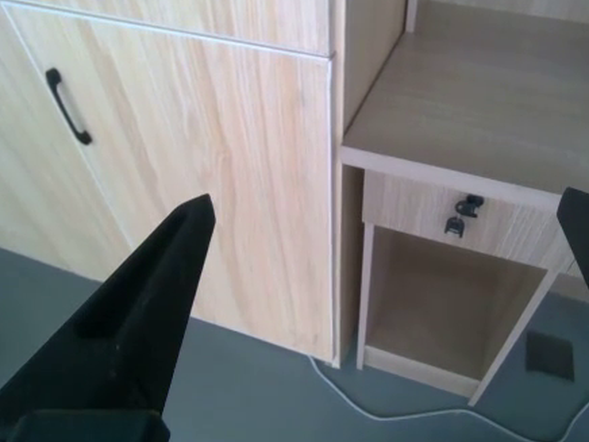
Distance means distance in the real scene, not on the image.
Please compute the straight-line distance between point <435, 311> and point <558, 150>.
about 60.3 cm

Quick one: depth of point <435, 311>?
about 105.2 cm

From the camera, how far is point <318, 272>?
about 78.5 cm

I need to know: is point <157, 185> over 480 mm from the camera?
yep

